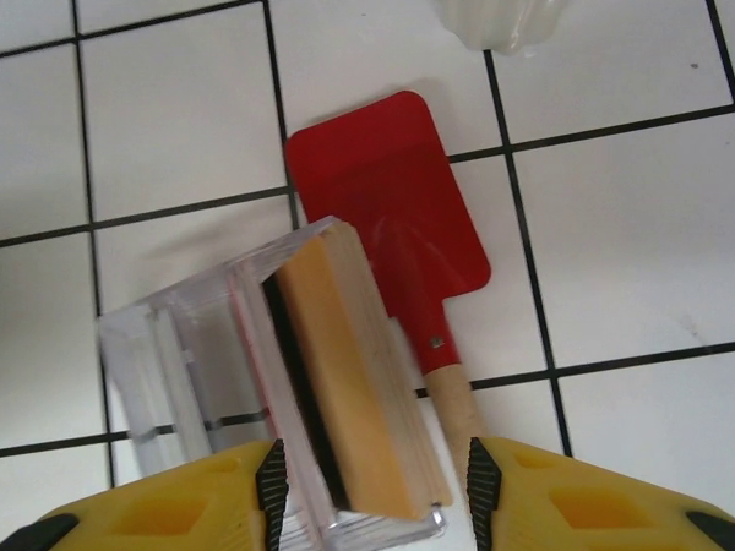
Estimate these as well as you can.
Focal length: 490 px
From the viewpoint of this shot, is the spot at (x=320, y=232) under 6.1 cm away? Answer: nope
distance camera the spot at (x=508, y=418)
(in cm) Answer: The z-distance from the camera to the spot at (x=508, y=418) is 20.2 cm.
How far is the spot at (x=436, y=329) from me, looking through this camera? (in cm) Answer: The estimated depth of the spot at (x=436, y=329) from the camera is 19.7 cm.
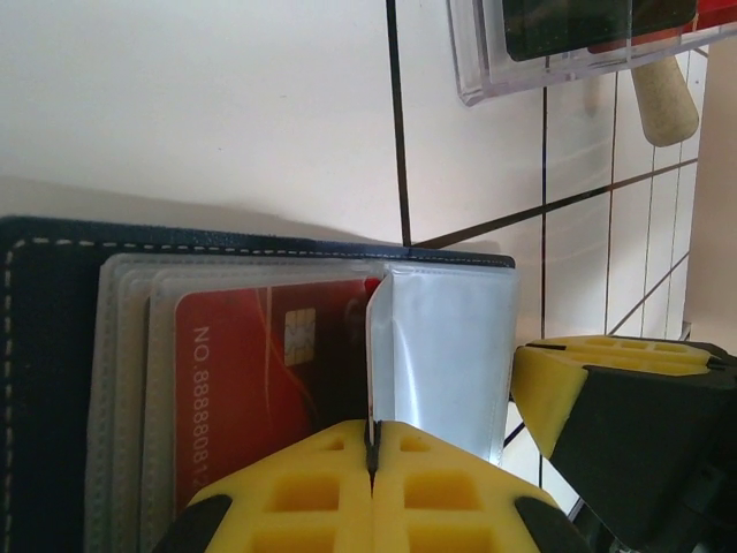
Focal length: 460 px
From the viewpoint of this shot, is the spot at (x=243, y=324) under 20 cm away? Answer: yep
distance camera the spot at (x=394, y=486)
(in cm) Answer: The z-distance from the camera to the spot at (x=394, y=486) is 6.6 cm.
How far is the spot at (x=164, y=523) from me, looking through this camera? (in cm) Answer: The estimated depth of the spot at (x=164, y=523) from the camera is 7.8 cm.
